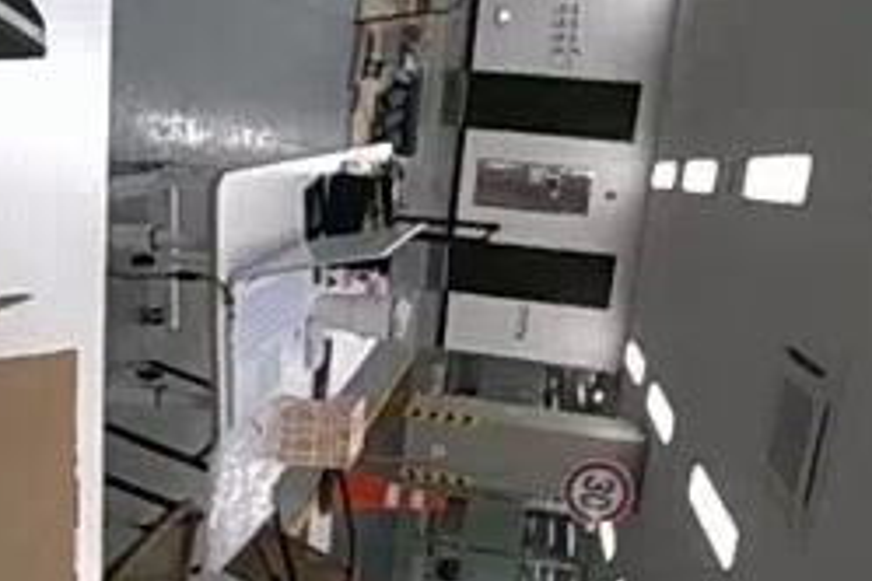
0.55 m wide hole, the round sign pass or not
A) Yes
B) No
A

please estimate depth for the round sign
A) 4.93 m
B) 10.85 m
A

